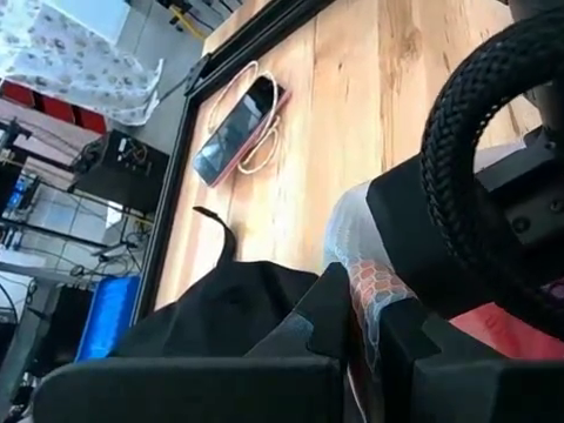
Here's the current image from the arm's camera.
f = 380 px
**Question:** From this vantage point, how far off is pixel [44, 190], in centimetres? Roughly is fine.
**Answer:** Pixel [44, 190] sits about 311 cm away.

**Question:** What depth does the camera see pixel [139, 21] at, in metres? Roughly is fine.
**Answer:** Approximately 3.85 m.

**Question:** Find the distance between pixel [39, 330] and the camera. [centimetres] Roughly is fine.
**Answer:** It's roughly 222 cm from the lens.

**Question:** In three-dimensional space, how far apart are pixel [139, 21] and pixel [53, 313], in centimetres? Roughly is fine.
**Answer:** Best guess: 292 cm.

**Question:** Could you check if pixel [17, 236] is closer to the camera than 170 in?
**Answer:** yes

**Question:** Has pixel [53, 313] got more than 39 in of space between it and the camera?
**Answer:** yes

